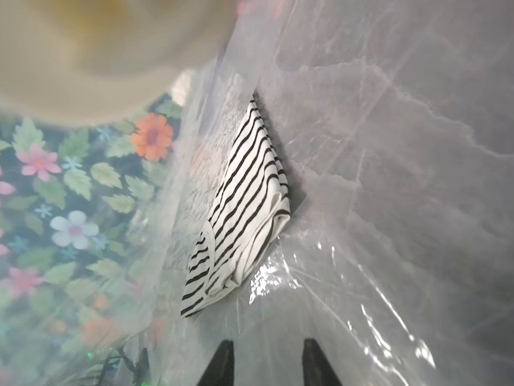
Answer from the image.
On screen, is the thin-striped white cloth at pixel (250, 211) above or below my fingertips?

Above

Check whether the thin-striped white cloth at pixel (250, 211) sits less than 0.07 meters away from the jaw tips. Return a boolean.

False

